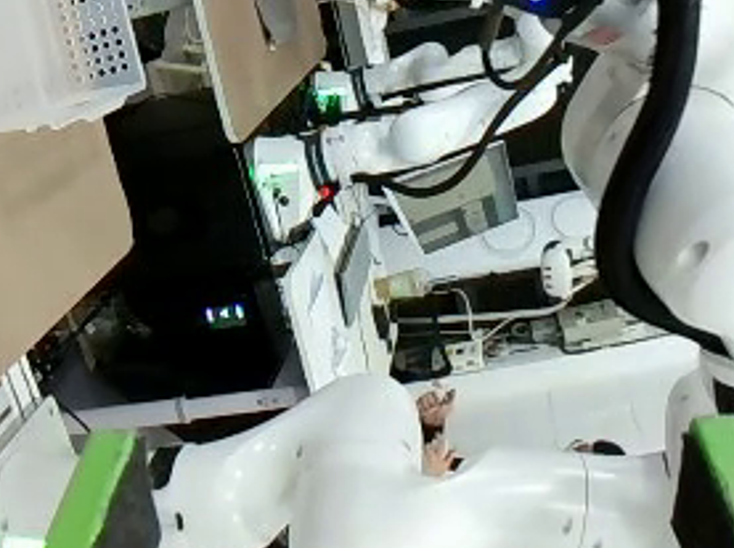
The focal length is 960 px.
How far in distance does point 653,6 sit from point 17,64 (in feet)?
1.491

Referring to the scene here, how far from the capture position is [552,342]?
16.249 feet

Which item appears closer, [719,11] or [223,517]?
[719,11]

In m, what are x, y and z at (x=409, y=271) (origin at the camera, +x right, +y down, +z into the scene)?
(0.130, -0.007, 2.958)

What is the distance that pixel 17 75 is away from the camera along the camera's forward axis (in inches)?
26.13

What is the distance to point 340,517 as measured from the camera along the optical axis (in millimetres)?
728

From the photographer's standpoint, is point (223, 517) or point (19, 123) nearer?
point (19, 123)

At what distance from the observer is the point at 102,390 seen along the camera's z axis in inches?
95.04

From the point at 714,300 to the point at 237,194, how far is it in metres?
1.551

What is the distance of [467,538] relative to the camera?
0.745 m

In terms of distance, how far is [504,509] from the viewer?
752 millimetres

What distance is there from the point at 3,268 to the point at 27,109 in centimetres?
12.5

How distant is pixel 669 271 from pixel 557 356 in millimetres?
4508

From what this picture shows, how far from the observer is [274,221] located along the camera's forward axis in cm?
192.8

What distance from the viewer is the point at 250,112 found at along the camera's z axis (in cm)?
191.4

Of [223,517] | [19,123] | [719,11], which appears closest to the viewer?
[719,11]

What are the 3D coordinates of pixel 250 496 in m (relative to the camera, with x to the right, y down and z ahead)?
(-0.102, 0.194, 0.817)

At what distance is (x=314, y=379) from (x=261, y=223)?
0.335m

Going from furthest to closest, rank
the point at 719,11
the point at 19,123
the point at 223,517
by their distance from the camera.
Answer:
the point at 223,517 > the point at 19,123 > the point at 719,11

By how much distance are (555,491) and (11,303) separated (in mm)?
454

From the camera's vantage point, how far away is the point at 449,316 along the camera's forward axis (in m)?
4.771

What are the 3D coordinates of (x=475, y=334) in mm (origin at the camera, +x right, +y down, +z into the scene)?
(551, 315, 4867)
